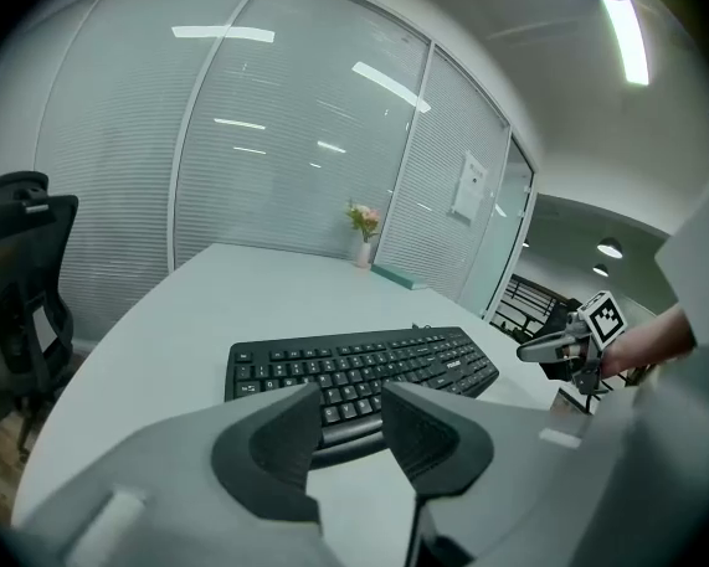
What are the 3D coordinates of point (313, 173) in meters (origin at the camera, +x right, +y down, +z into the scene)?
(-0.201, -0.549, 0.847)

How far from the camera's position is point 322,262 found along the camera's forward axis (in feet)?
2.94

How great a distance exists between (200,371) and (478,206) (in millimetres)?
1906

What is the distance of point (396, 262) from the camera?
4.128 feet

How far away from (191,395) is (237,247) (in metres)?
0.80

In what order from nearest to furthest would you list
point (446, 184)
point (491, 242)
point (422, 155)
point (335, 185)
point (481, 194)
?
point (335, 185), point (422, 155), point (446, 184), point (481, 194), point (491, 242)

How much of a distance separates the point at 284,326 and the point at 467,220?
161.4cm

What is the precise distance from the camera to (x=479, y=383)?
25.9 centimetres

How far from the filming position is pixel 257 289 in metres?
0.47

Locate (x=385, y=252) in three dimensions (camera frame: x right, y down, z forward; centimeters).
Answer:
(20.0, -20.2, 119.3)

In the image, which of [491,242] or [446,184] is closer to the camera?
[446,184]

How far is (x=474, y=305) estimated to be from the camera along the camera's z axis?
1.93 m

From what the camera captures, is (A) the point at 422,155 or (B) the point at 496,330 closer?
(B) the point at 496,330

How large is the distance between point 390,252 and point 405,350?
98.8cm

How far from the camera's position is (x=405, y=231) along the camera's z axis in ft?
3.91

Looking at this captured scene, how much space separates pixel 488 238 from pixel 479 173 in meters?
0.65

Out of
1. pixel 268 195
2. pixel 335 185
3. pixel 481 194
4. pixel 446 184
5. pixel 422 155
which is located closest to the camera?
pixel 268 195

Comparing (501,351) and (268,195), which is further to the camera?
(268,195)

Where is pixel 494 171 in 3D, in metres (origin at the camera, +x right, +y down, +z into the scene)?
(1.252, -1.023, 1.321)

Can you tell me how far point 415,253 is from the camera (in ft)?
4.25

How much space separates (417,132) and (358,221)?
28.54 inches

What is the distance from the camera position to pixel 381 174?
38.62 inches

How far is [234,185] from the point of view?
0.72m
